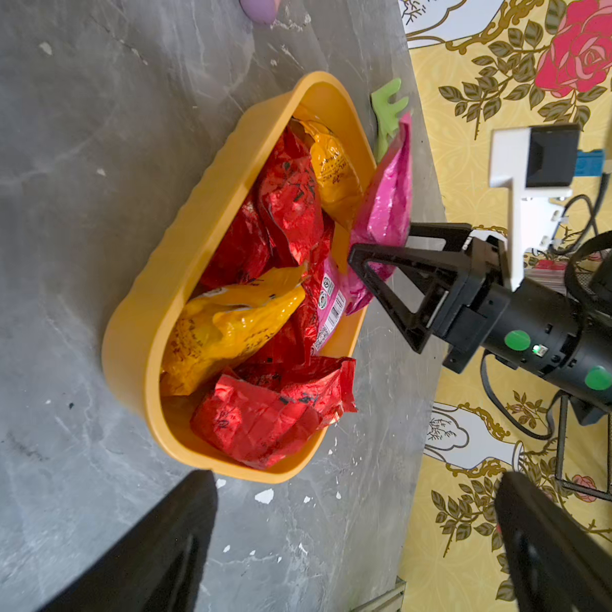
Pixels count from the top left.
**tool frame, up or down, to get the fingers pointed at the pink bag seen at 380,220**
up

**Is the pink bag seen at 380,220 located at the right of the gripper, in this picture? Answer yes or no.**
yes

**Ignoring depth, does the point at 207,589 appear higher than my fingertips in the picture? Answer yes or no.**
no

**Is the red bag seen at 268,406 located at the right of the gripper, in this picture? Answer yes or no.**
no

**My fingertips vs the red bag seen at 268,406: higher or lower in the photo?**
lower

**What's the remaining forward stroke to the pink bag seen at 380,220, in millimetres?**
169

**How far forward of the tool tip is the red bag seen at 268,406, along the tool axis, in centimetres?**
6.5

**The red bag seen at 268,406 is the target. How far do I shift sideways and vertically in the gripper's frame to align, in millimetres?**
left by 40, then down by 33

